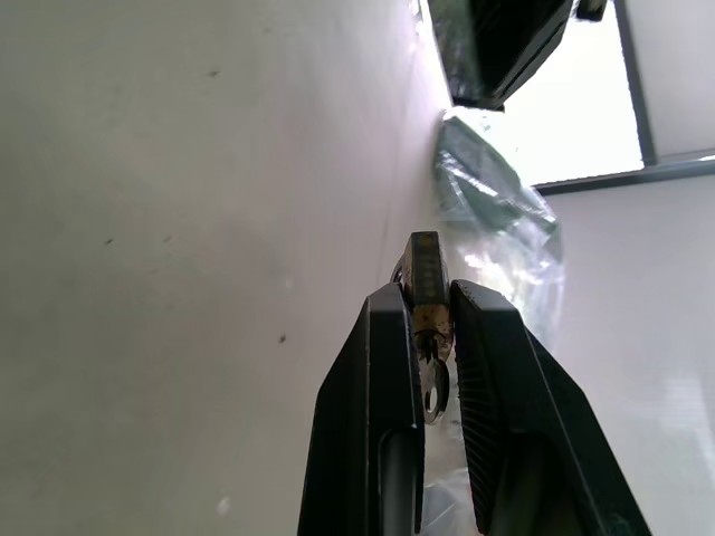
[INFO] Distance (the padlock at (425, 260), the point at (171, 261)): 3 inches
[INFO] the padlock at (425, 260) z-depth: 4 inches
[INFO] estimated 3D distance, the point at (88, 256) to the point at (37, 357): 1 inch
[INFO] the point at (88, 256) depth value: 4 inches
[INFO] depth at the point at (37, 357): 4 inches
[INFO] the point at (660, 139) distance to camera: 34 inches
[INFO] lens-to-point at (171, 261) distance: 5 inches
